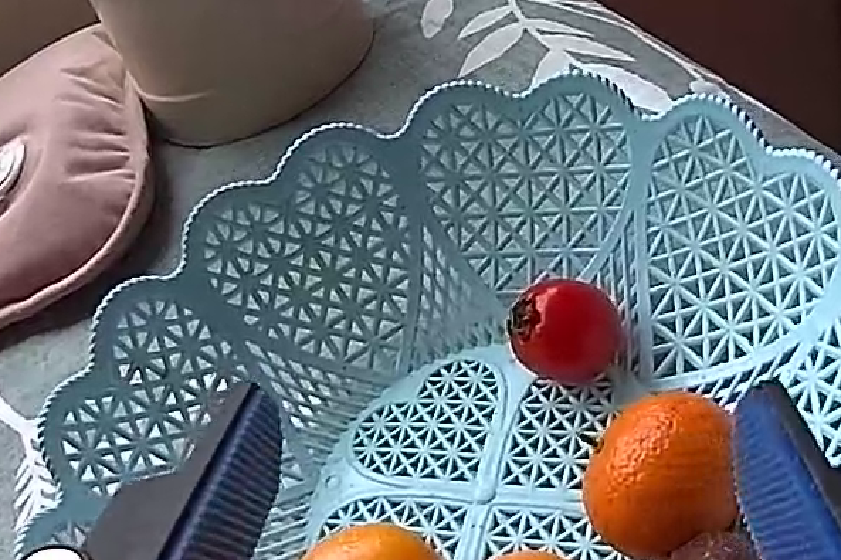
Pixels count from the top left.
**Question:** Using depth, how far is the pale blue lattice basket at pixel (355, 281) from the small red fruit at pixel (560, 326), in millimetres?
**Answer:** 74 millimetres

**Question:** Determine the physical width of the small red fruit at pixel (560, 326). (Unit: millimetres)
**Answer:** 29 millimetres

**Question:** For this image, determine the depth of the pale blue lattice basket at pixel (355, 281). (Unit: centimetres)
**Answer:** 26.9 centimetres

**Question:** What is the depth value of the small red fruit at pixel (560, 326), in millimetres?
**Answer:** 227 millimetres

